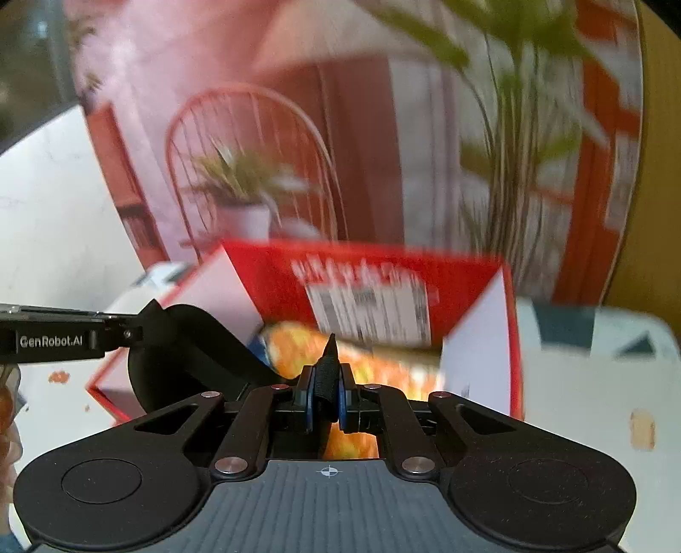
1. How far into the scene is point (503, 78), counting from the camera? [millimeters] Number only.
324
2. What distance separates point (418, 43) from the camera? [millimeters] Number only.
342
3. Which is nearer to the camera, would you say: point (487, 298) or point (120, 385)?
point (120, 385)
4. In terms of distance to the camera, which is greater: point (384, 192) or point (313, 226)?
point (313, 226)
5. Give me the direct distance from point (418, 43) to point (120, 385). [millimeters] Number only.
564
